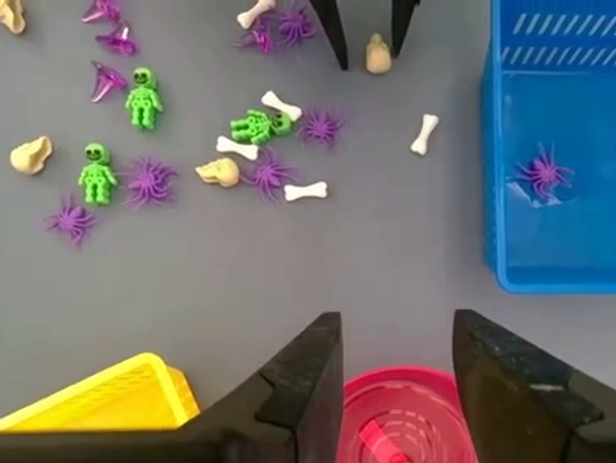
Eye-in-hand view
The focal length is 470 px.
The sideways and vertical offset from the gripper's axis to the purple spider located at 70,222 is 17.4cm to the left and 2.1cm down.
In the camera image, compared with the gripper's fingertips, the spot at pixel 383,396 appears lower.
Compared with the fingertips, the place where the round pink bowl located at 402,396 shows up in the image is lower.
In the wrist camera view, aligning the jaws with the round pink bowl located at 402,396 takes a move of 1.9cm to the right and 11.3cm down.
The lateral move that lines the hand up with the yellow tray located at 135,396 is 13.3cm to the left.
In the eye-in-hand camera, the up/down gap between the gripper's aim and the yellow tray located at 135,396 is 11.2cm down.
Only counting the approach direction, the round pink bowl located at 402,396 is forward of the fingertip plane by 13.0cm.
